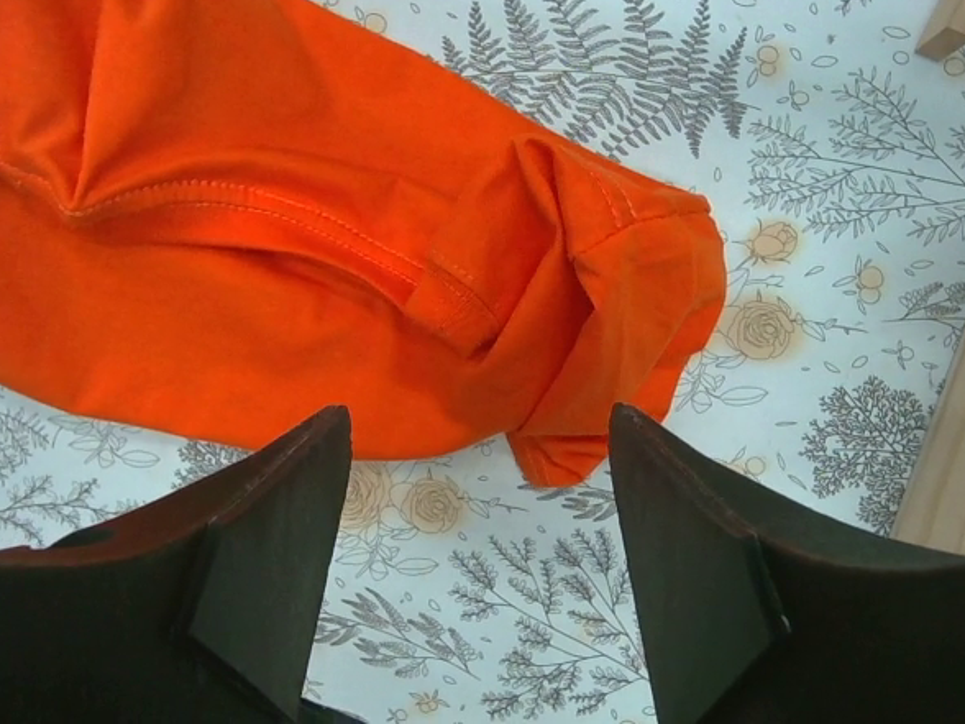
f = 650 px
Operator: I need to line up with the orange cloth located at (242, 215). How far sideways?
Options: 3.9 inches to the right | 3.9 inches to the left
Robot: 3.9 inches to the left
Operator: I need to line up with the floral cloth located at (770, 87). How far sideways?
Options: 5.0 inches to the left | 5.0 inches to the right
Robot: 5.0 inches to the right
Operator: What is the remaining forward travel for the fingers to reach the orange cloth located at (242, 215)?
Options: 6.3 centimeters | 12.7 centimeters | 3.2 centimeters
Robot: 12.7 centimeters
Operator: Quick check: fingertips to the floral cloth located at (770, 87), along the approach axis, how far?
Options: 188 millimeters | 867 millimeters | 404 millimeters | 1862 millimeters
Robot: 188 millimeters
